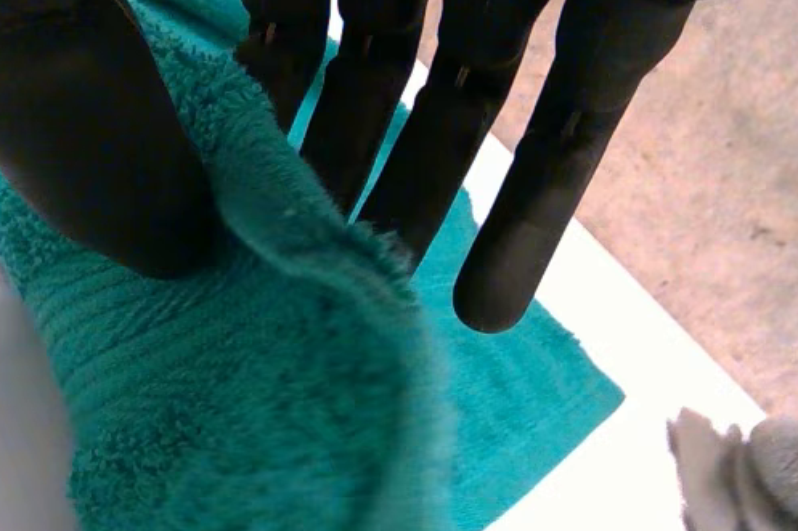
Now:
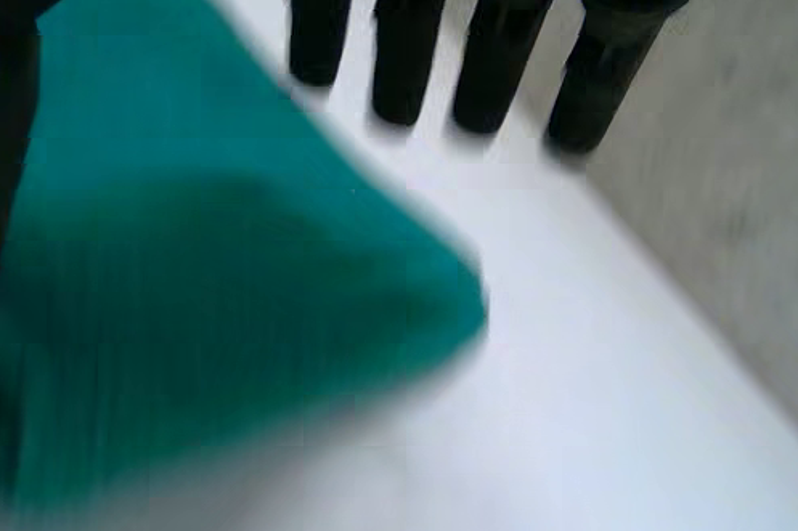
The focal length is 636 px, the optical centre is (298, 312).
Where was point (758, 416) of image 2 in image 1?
[605, 270]
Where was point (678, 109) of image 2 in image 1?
hidden
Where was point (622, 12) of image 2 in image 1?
on the gripper
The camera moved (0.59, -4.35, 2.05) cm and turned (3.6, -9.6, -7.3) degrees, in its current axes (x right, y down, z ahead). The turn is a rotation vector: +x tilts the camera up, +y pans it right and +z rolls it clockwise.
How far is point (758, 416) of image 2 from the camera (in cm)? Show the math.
Match in image 1: (605, 270)
Lens distortion: small
Corrected for the turn = (605, 270) rotated by (-3.6, 9.6, 7.3) degrees = (750, 358)
Disparity in y = 358 - 416 = -58 px
Pixels from centre = 358 - 312 = 46 px
Depth = (focal length · move down - pixels from centre · move ahead) / disparity = (636 · (-4.35) - 46 · 2.05) / (-58) = (-2766.6 - 94.3) / (-58) = -2860.9 / (-58) = 49.3 cm
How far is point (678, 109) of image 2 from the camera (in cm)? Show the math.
Match in image 1: hidden, so can't triangulate
Estimated depth ≈ 57.5 cm
